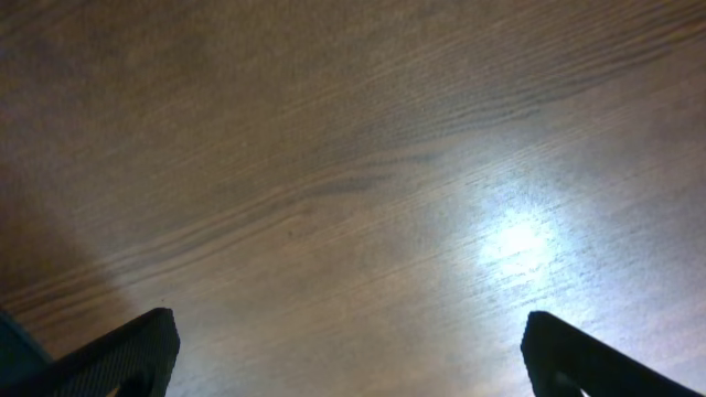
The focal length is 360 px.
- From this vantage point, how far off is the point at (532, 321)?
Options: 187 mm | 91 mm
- 91 mm
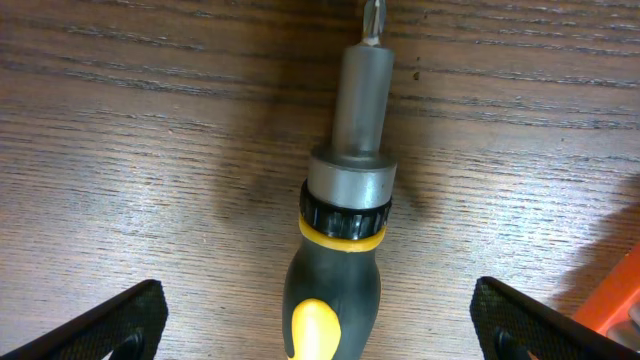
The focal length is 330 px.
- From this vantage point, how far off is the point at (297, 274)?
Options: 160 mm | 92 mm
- 92 mm
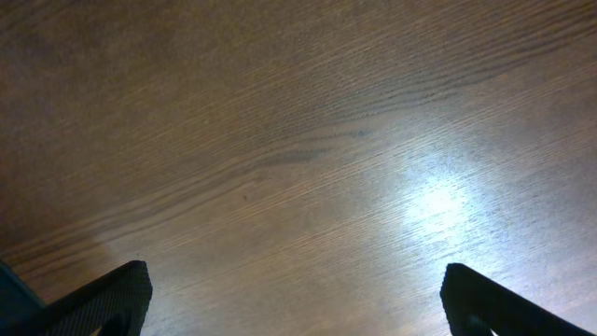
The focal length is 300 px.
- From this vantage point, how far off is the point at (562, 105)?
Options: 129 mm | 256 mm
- 256 mm
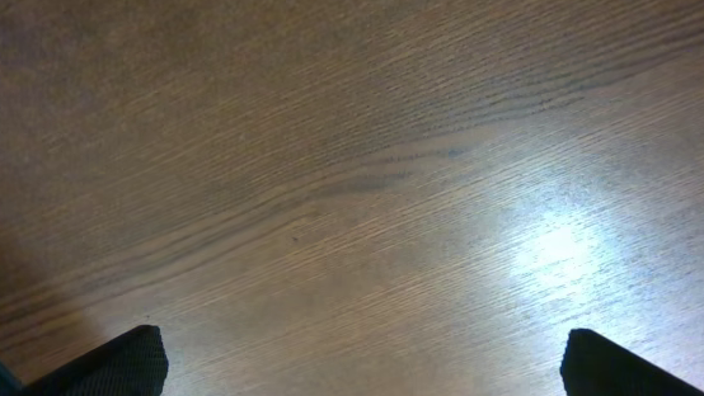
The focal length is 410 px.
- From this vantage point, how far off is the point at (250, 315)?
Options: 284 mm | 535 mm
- 284 mm
